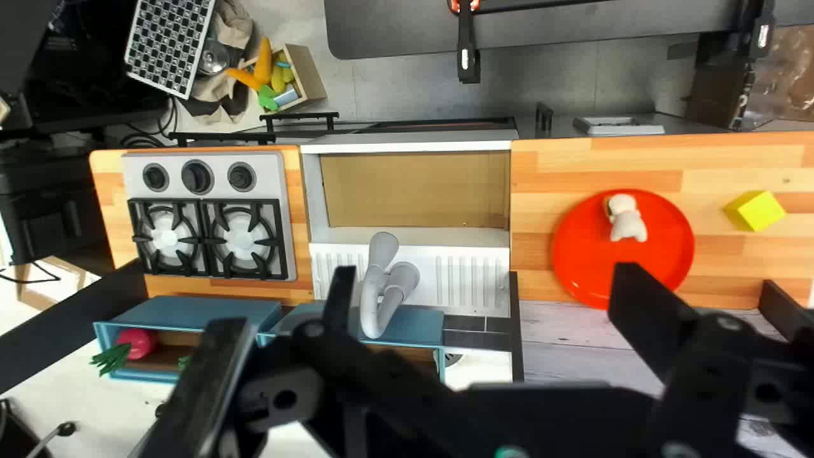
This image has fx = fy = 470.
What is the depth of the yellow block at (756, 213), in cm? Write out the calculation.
True span ≈ 5.2 cm
Edge pixels: (743, 193), (765, 228)
Span in pixels = √((765 − 743)² + (228 − 193)²) = 41 px
Distance from the camera = focal length × true span / span in pixels = 470 × 5.2 / 41 = 59.6 cm
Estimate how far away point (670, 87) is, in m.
1.125
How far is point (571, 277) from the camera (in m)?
0.685
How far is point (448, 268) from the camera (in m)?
0.743
